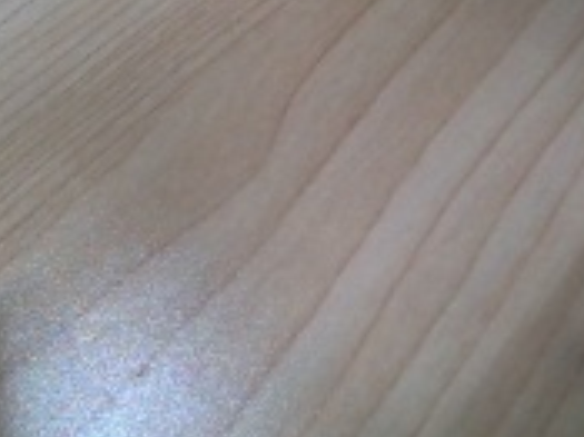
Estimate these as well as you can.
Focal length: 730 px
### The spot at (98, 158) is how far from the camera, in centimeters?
about 11.5 centimeters

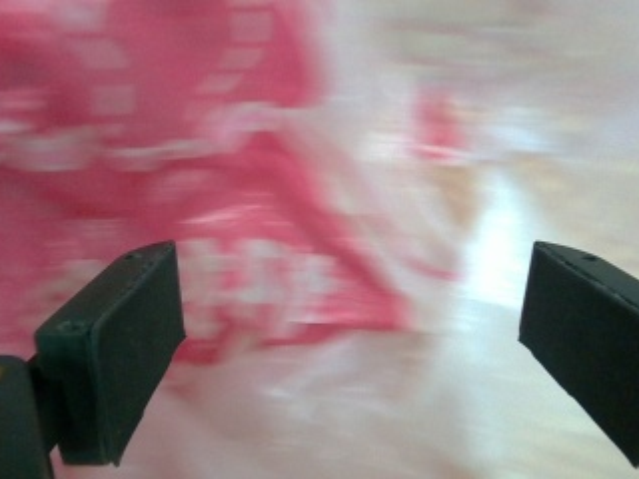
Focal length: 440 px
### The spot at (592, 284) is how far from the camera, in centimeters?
about 7.9 centimeters

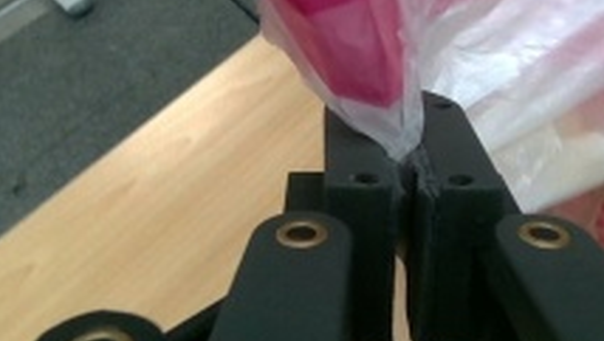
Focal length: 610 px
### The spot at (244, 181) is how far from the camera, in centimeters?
about 45.7 centimeters

